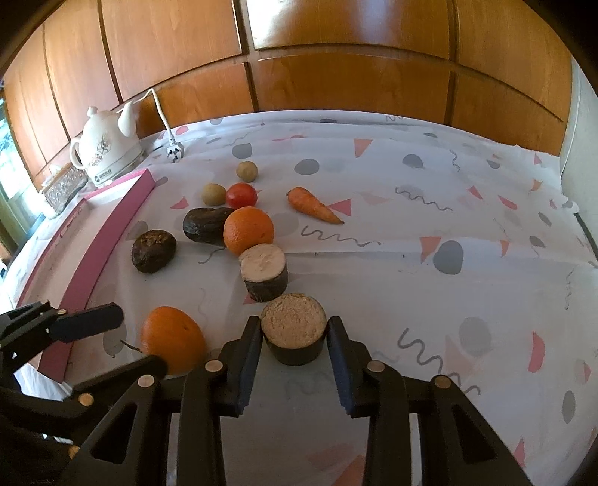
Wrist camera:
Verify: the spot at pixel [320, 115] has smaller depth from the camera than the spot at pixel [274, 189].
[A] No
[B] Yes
[A]

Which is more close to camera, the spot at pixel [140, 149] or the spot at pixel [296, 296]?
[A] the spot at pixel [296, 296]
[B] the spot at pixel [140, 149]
[A]

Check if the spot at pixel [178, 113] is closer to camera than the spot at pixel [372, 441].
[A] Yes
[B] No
[B]

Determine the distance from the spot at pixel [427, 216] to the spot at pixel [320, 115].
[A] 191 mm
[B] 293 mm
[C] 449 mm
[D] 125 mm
[B]

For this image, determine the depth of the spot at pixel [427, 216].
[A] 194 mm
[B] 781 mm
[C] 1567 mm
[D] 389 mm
[A]

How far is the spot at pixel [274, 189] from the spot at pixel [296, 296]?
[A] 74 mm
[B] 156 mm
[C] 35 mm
[B]

